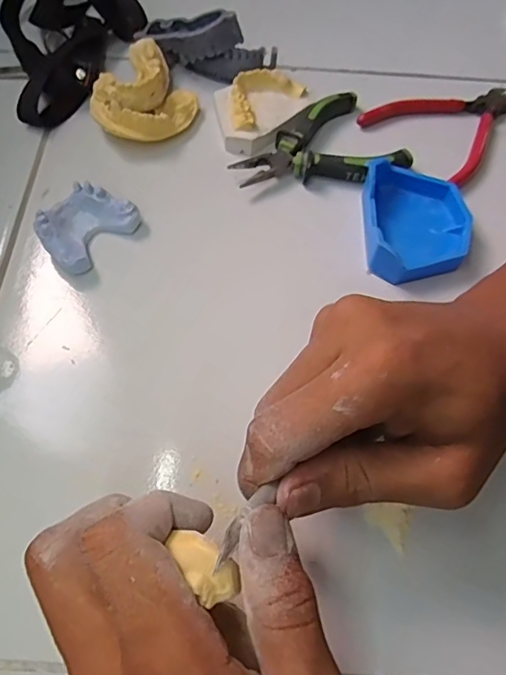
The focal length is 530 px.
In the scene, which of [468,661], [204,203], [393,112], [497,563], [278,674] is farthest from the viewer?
[393,112]

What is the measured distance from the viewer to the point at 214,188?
1.130 ft

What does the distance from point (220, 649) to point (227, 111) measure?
0.325 meters

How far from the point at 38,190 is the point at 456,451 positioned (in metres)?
0.296

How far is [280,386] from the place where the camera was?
0.217 m

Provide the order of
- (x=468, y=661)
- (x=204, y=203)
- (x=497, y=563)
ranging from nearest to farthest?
(x=468, y=661), (x=497, y=563), (x=204, y=203)

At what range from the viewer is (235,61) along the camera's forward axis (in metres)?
0.386

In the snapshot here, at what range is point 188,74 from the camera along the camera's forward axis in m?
0.396

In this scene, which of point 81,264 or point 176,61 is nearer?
point 81,264

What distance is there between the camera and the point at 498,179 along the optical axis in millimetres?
360

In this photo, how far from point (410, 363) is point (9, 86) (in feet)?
1.180

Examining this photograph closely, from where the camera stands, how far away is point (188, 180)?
0.348 m

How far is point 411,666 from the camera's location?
22.9 cm

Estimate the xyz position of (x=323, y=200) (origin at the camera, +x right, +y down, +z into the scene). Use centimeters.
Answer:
(4.7, -9.1, 34.8)

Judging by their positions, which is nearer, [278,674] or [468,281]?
[278,674]

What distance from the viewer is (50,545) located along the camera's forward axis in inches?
6.97

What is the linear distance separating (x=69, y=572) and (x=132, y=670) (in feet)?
0.120

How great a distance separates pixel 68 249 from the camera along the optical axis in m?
0.308

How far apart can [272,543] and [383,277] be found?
0.192 m

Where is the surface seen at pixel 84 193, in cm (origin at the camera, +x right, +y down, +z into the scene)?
(-10.4, -8.9, 32.4)

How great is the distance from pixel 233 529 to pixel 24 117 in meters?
0.319

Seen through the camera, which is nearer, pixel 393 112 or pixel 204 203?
pixel 204 203

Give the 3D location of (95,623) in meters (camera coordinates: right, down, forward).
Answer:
(-0.050, 0.090, 0.165)
